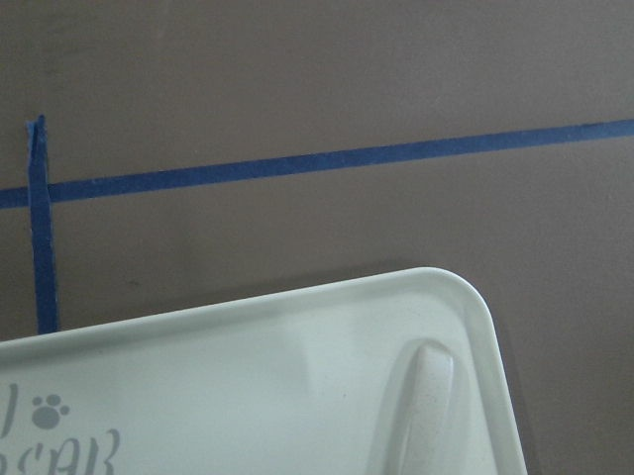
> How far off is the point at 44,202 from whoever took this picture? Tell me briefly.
From the lens, the point at 44,202 is about 0.225 m away.
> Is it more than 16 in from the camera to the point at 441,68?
Nope
